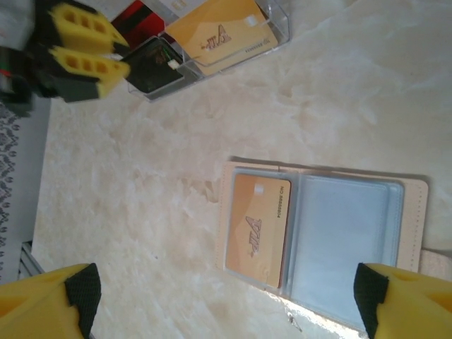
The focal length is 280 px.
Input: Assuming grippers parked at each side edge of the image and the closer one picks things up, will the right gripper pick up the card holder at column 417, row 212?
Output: Yes
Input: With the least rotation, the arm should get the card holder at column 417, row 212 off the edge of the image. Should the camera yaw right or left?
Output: Left
